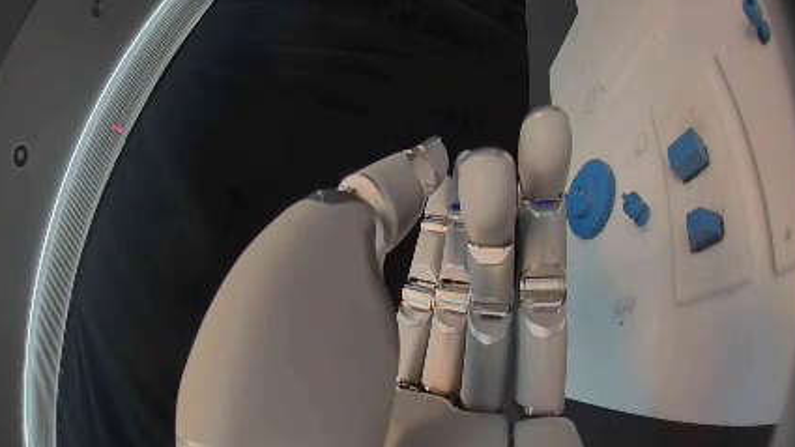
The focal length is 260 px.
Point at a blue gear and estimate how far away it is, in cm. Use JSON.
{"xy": [592, 193], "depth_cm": 15.9}
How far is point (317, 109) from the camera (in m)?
0.759
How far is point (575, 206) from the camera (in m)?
0.180
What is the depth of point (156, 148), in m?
0.819
